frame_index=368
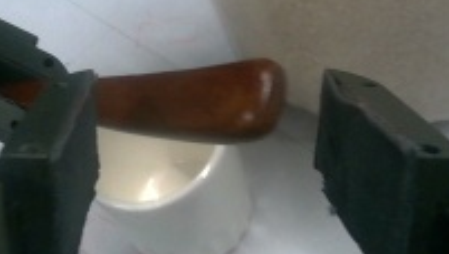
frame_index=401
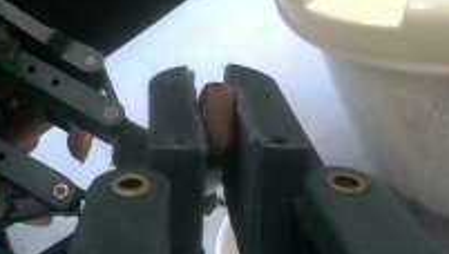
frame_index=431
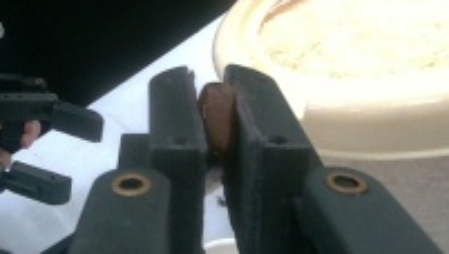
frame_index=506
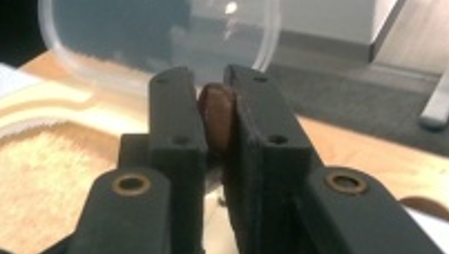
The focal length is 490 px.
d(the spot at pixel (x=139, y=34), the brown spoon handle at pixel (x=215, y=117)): 20.2 cm.
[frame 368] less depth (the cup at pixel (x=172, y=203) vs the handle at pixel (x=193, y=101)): The handle.
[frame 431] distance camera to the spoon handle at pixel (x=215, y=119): 9.6 cm.
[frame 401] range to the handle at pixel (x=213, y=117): 9.5 cm.
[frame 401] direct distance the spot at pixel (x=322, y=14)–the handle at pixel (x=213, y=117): 10.2 cm.
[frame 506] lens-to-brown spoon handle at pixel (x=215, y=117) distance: 9.8 cm.
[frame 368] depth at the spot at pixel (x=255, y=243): 23.2 cm.
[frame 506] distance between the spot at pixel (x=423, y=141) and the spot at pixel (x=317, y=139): 104.8 cm.
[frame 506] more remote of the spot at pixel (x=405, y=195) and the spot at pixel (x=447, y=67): The spot at pixel (x=447, y=67).
